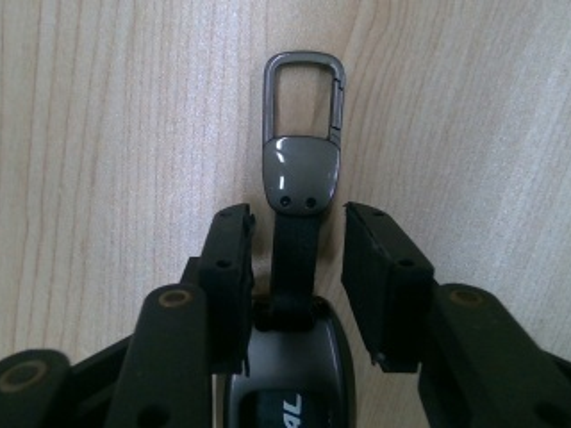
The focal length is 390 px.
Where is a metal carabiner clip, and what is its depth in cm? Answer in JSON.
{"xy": [302, 164], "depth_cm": 8.8}
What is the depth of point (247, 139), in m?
0.110
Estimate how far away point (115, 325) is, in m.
0.125
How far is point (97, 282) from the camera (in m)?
0.122
